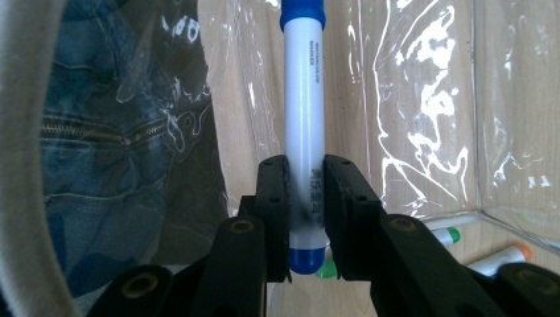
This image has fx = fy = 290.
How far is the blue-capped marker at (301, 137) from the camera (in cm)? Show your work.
Physical span ≈ 1.5 cm
Endpoints: (285, 137), (323, 137)
Apparent span = 323 - 285 = 38 px
Distance from the camera = focal length × physical span / apparent span = 290 × 1.5 / 38 = 11.4 cm
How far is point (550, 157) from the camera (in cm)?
25.5
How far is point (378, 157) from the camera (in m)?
0.257
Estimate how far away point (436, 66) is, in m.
0.240
